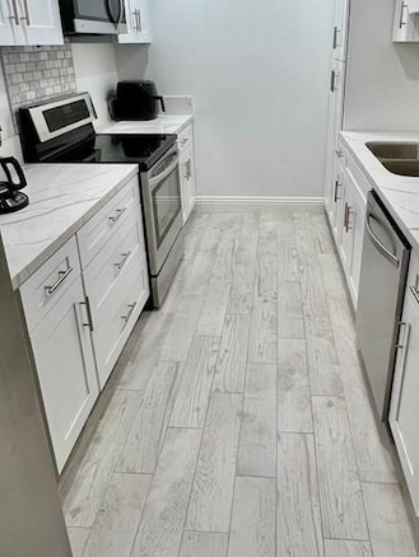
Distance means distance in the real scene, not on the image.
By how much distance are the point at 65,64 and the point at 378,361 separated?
2479mm

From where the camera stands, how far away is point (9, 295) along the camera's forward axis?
850 mm

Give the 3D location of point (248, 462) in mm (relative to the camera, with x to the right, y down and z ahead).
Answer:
(166, 677, 1829)

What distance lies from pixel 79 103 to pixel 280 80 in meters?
1.70

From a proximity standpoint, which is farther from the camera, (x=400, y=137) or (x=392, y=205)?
(x=400, y=137)

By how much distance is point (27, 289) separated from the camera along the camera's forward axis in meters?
1.36

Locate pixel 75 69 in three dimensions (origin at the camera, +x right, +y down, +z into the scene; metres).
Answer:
(-0.89, -1.42, 2.78)

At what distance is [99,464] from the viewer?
1883 mm

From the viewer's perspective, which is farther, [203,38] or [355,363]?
[203,38]

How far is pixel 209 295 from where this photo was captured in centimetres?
284

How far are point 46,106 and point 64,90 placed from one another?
1.26 ft

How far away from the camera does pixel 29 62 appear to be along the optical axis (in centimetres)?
225

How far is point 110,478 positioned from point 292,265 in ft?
5.91

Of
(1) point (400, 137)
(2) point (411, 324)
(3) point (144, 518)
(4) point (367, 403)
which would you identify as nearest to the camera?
(2) point (411, 324)

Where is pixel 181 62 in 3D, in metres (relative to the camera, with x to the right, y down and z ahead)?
(-0.24, -1.86, 3.46)

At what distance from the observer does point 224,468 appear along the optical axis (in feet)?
5.96

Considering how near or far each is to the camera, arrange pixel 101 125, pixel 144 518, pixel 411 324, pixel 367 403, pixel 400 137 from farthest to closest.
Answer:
1. pixel 101 125
2. pixel 400 137
3. pixel 367 403
4. pixel 144 518
5. pixel 411 324

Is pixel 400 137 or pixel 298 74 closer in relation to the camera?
pixel 400 137

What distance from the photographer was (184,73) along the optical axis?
11.5 feet

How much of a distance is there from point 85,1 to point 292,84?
1.93 m

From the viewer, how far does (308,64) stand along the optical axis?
3308 mm

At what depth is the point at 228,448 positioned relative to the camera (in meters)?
1.89

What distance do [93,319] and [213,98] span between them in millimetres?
2459
